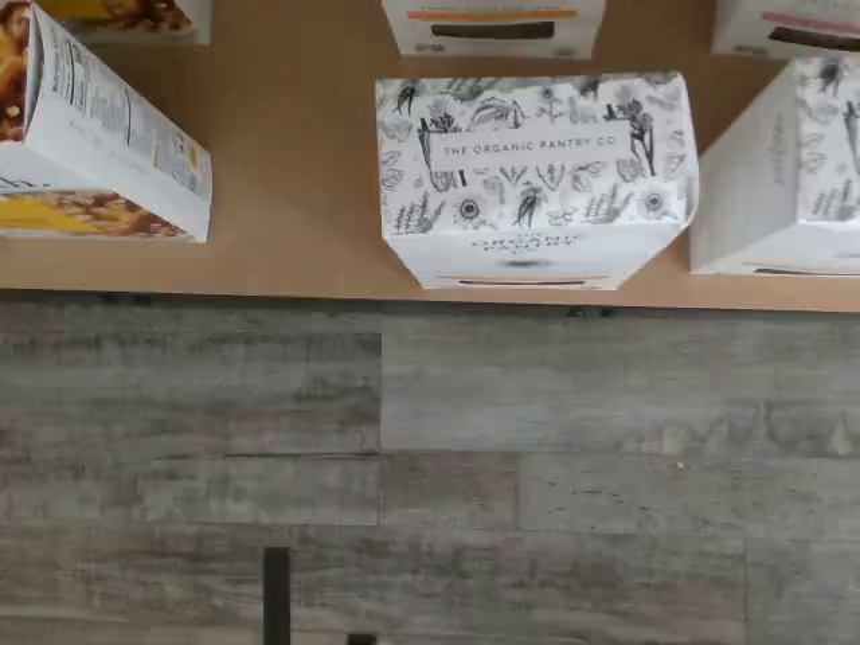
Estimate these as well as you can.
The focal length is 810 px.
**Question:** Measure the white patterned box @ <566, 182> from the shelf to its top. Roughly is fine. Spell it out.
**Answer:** nineteen centimetres

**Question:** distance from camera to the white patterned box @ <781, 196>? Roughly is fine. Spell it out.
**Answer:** thirty-three centimetres

